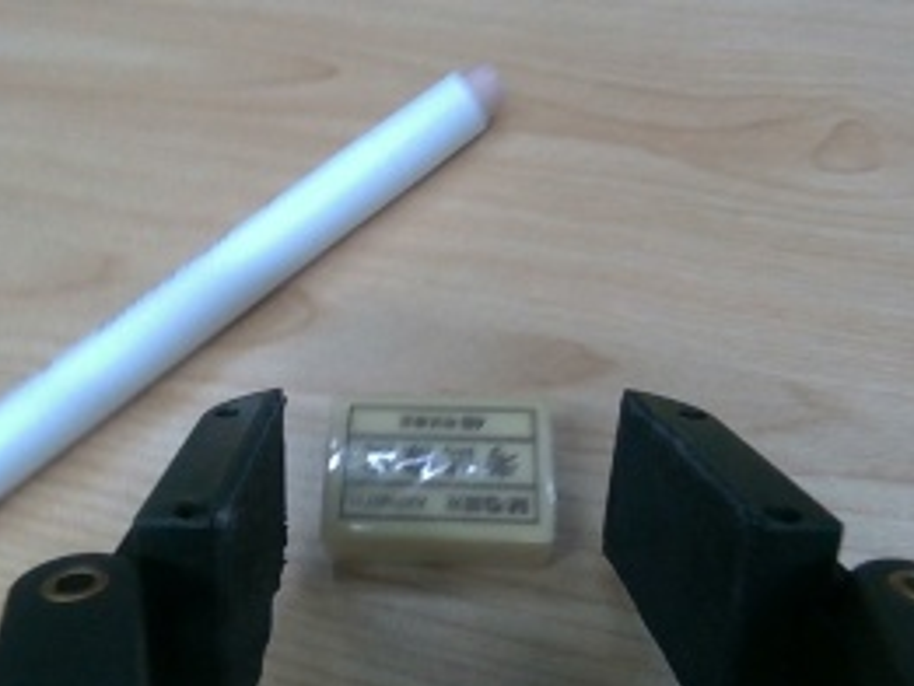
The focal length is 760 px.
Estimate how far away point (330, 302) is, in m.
0.138
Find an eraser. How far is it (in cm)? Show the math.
Position in the image: (439, 477)
Edges: (327, 481), (555, 481)
Size in pixels = 555 - 327 = 228 px
Real size ≈ 3.2 cm
Depth = focal length × real size / size in pixels = 760 × 3.2 / 228 = 10.7 cm
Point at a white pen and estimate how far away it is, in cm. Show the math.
Position in the image: (162, 323)
Edges: (126, 308), (169, 367)
Size in pixels = √((169 - 126)² + (367 - 308)²) = 73 px
Real size ≈ 1.2 cm
Depth = focal length × real size / size in pixels = 760 × 1.2 / 73 = 12.5 cm
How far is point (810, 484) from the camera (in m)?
0.114
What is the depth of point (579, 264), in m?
0.137
